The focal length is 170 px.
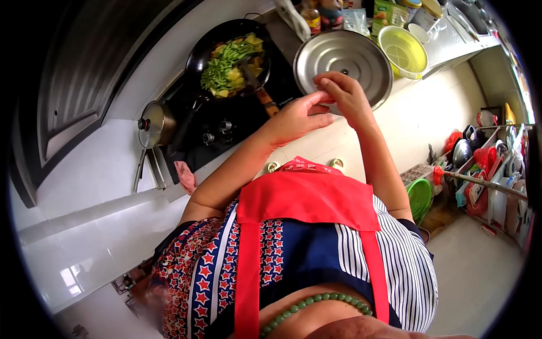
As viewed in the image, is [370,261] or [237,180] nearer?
[370,261]

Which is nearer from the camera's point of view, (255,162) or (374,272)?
(374,272)

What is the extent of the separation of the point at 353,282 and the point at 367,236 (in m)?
0.072

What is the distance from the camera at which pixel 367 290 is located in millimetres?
122

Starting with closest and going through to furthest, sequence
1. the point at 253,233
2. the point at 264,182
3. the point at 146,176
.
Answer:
the point at 253,233
the point at 264,182
the point at 146,176

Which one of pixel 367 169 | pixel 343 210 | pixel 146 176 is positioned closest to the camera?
pixel 343 210

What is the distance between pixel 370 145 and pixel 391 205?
144mm

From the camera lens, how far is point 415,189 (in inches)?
38.99

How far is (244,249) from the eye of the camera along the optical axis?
0.573 feet

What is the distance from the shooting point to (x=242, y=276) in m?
0.147

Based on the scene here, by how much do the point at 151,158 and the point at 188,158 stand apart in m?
0.230

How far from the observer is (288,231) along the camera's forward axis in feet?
0.640

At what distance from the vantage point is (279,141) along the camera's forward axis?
0.271 m

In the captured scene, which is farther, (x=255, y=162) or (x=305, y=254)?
(x=255, y=162)

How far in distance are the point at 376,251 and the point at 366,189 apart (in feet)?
0.421

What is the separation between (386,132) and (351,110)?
50.07 inches

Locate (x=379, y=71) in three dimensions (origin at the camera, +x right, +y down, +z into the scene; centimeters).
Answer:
(32.5, -30.6, 40.8)

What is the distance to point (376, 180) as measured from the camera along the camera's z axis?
0.306 m

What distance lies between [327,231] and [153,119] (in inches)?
28.45

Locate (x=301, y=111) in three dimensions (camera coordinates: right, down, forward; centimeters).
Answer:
(4.1, -9.2, 26.3)

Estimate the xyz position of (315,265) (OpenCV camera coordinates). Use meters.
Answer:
(0.039, 0.094, 0.147)

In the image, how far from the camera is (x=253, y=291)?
0.431 ft

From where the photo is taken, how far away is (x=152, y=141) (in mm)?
577
